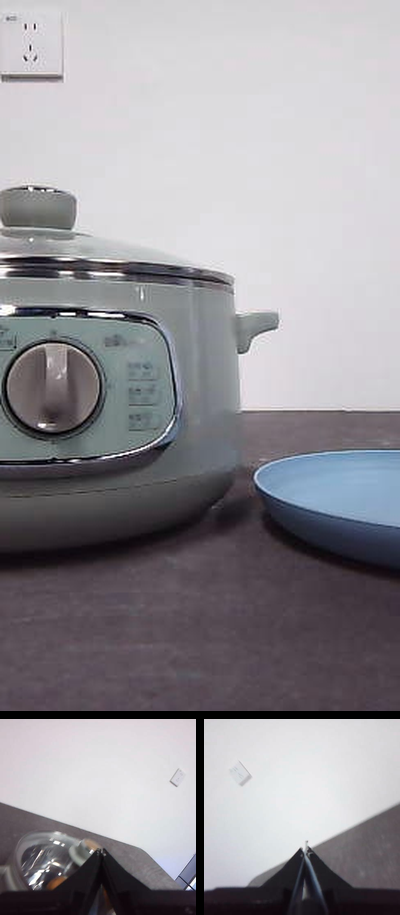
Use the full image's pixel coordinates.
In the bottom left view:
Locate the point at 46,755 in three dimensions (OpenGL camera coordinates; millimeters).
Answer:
(-209, 251, -763)

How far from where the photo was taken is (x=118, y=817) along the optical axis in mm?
1076

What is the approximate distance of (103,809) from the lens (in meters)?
1.009

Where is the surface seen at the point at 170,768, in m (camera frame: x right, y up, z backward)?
(0.410, 0.276, -1.046)

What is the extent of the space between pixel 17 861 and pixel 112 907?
252mm

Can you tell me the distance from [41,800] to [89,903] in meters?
0.808

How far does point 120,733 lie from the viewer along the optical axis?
0.842 metres

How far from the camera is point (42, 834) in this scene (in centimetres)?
40.1

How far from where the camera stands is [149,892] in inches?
2.21

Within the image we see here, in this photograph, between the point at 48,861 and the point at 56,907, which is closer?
the point at 56,907

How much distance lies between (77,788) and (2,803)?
1.065 feet

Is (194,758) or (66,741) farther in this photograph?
(194,758)

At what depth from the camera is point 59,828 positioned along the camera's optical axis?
0.847m

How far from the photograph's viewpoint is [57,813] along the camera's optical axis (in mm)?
909

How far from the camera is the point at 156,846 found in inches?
52.52

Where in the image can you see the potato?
(55,883)

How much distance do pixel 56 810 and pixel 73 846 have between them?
0.557m

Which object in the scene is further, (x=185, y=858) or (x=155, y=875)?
(x=185, y=858)
